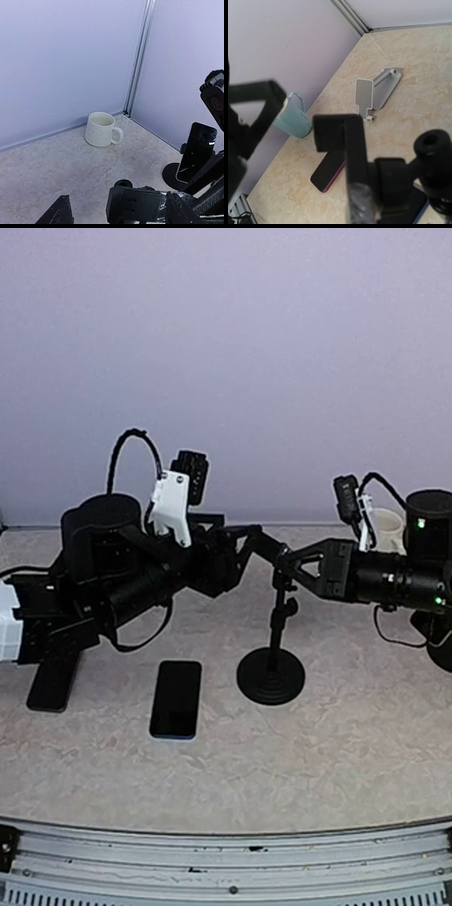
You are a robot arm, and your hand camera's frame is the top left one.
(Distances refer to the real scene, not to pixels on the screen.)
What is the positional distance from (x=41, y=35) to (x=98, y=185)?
45.0cm

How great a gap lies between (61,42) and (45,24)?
0.277ft

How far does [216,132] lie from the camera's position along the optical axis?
1.276 feet

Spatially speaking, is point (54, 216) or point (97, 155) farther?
point (97, 155)

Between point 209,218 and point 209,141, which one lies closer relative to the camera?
point 209,218

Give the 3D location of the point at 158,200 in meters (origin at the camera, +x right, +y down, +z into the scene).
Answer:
(0.035, 0.067, 0.124)

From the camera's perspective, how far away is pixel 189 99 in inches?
25.96

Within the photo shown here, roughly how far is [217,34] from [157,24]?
0.860 ft

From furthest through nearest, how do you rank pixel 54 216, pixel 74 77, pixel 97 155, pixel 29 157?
pixel 74 77
pixel 97 155
pixel 29 157
pixel 54 216

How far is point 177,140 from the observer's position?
738 millimetres

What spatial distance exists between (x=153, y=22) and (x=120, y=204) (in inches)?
29.41

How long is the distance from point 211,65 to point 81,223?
628 mm

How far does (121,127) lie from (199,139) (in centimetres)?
38.5

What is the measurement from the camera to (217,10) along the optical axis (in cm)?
48.6

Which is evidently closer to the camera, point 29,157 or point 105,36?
point 29,157

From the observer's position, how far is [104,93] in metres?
0.76

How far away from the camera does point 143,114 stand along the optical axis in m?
0.85

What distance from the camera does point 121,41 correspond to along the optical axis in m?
0.68

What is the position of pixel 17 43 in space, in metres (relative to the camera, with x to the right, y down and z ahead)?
(-0.260, -0.188, 0.432)

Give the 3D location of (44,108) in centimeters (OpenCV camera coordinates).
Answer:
(-23.0, -1.2, 59.2)

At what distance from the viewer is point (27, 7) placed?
39.9cm

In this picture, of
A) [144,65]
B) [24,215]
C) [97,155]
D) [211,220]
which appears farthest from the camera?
[144,65]

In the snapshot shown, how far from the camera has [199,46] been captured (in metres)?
0.58
